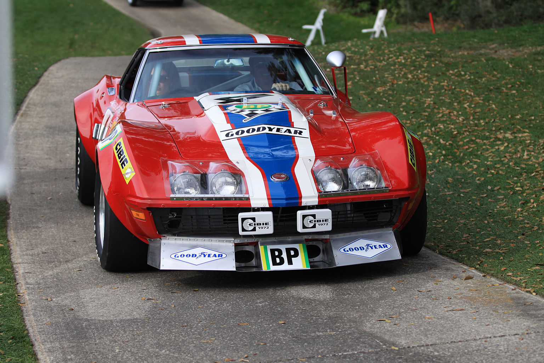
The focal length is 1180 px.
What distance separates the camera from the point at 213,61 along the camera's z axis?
980cm

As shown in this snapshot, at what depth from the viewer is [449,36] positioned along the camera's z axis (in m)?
27.9

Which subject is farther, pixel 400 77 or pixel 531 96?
pixel 400 77

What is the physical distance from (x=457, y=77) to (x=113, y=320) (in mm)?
15549

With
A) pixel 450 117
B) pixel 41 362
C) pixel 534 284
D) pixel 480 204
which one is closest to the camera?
pixel 41 362

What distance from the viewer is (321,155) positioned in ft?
24.3

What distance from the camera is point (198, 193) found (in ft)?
22.3

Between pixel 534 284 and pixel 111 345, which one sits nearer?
pixel 111 345

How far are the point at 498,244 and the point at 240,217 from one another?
279 cm

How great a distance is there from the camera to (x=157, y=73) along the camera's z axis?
961 cm

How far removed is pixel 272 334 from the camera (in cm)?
598

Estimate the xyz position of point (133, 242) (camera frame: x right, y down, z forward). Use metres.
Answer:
(-0.90, 0.39, 7.64)

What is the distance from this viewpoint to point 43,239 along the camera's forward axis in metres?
9.40

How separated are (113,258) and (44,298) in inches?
28.6

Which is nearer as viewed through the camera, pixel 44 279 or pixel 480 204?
pixel 44 279

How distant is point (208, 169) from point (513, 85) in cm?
1344

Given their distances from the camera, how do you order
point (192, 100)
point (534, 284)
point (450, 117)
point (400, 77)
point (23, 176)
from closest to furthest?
point (534, 284) → point (192, 100) → point (23, 176) → point (450, 117) → point (400, 77)

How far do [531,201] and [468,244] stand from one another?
7.39 ft

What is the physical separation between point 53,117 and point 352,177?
500 inches

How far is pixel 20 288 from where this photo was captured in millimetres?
7418

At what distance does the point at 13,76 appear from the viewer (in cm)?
2495

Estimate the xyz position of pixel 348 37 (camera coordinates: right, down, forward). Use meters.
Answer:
(2.53, -4.78, 39.00)

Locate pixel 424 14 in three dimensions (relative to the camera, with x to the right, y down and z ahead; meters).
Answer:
(5.59, -6.15, 43.22)
